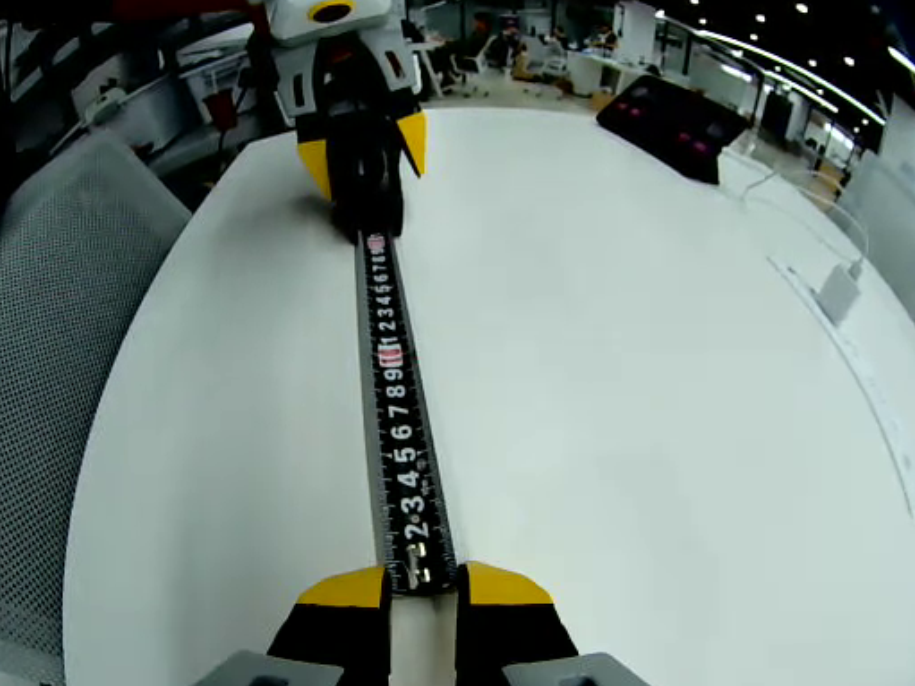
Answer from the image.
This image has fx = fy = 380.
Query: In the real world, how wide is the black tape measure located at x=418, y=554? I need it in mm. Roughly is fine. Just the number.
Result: 24
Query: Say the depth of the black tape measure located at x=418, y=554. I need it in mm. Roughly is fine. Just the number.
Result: 120
